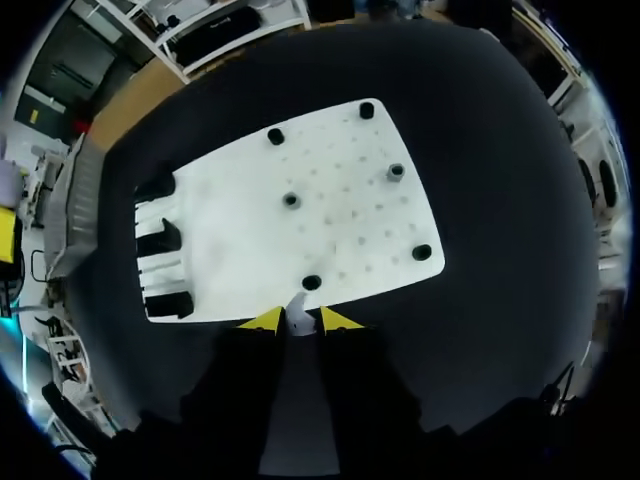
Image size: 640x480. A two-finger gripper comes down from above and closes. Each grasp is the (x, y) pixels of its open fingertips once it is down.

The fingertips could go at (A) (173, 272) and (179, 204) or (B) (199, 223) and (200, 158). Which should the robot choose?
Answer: A

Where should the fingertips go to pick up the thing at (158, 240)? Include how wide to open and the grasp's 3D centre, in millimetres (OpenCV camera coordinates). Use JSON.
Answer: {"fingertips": [[143, 232], [194, 255]], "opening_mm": 89, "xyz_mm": [-140, 10, 174]}

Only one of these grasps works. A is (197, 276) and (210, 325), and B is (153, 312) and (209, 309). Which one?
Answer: B

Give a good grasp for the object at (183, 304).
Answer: [[170, 281], [180, 325]]

